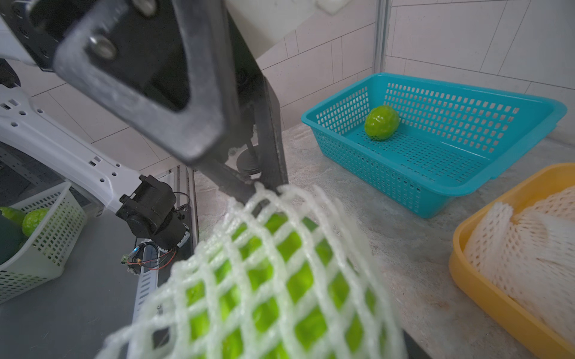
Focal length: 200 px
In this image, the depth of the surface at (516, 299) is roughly 23.3 cm.
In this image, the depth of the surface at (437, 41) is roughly 52.8 cm.
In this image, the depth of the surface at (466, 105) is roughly 39.1 cm.
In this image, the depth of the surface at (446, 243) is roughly 31.3 cm.
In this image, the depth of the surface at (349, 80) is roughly 72.4 cm.
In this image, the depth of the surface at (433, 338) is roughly 24.7 cm.
